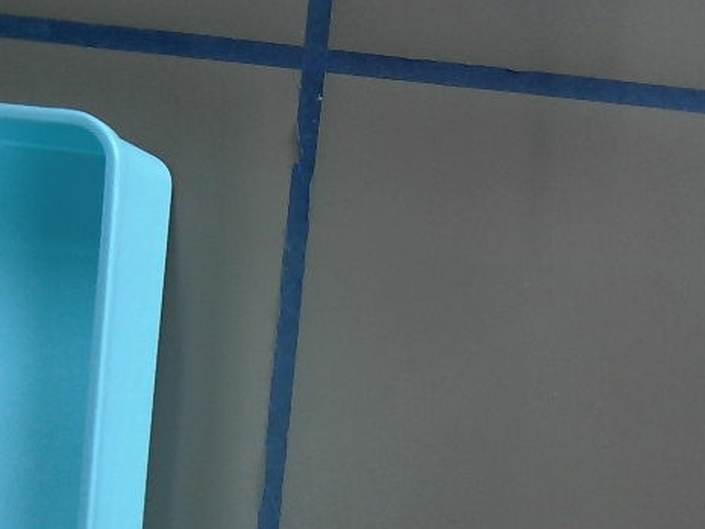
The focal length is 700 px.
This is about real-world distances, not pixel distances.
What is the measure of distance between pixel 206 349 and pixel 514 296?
0.145 meters

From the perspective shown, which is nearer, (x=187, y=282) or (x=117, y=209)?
(x=117, y=209)

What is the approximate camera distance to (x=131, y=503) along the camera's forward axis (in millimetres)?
292

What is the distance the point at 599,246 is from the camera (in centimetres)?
32.4

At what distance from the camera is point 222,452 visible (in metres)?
0.332

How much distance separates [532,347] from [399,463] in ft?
0.274

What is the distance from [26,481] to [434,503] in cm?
19.1

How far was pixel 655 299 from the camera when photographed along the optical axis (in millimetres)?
326

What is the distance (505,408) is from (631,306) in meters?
0.076

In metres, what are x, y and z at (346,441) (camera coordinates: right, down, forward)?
(-0.003, 0.084, 0.332)

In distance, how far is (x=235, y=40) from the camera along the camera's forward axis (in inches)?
12.39

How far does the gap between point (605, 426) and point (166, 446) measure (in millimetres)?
208

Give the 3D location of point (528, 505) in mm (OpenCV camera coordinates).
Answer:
(84, 115, 335)

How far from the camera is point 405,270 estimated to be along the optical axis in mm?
325

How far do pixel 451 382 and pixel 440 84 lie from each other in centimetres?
13.8

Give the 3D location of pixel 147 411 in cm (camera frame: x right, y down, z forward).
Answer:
(-8.9, 6.4, 30.7)

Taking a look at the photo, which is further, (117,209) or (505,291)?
(505,291)

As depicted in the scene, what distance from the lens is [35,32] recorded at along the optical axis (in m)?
0.314

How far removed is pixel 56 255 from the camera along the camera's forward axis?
319 millimetres

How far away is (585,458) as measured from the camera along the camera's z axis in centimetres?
33.3
